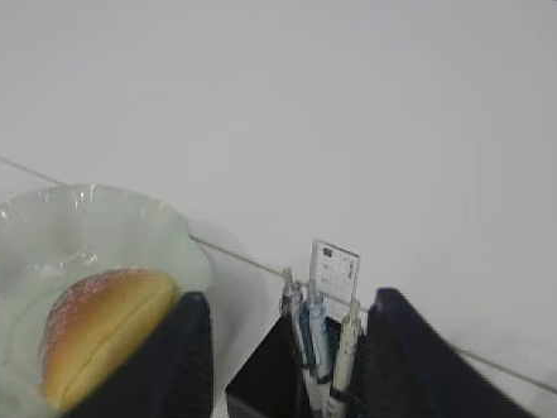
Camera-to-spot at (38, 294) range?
0.513 m.

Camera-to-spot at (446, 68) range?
0.719 m.

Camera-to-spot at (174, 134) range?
0.651 m.

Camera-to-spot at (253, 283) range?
0.518 m.

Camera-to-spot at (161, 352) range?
0.094 m.

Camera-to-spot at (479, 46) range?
0.750 m.

